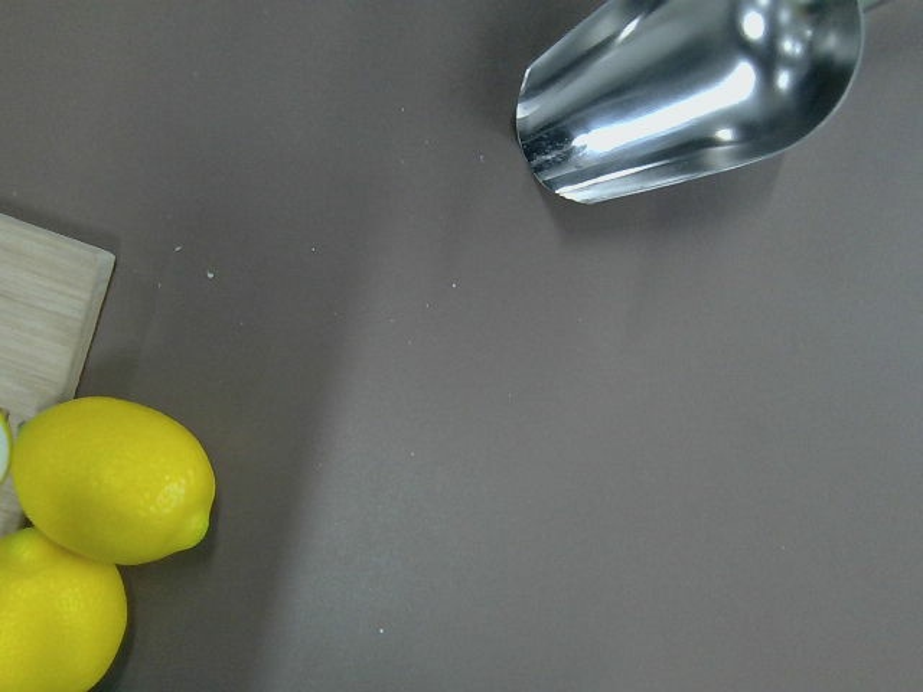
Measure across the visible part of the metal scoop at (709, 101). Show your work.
Actual span ≈ 14.0 cm
Endpoints: (518, 101), (840, 101)
Span in pixels = 840 − 518 = 322 px
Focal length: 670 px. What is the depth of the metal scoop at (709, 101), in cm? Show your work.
Depth = focal length × actual span ÷ span in pixels = 670 × 14.0 ÷ 322 = 29.1 cm
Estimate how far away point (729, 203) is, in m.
0.33
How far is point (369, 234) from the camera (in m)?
0.33
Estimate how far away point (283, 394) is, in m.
0.33
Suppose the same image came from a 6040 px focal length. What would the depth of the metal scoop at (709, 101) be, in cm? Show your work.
Depth = focal length × actual span ÷ span in pixels = 6040 × 14.0 ÷ 322 = 262.6 cm
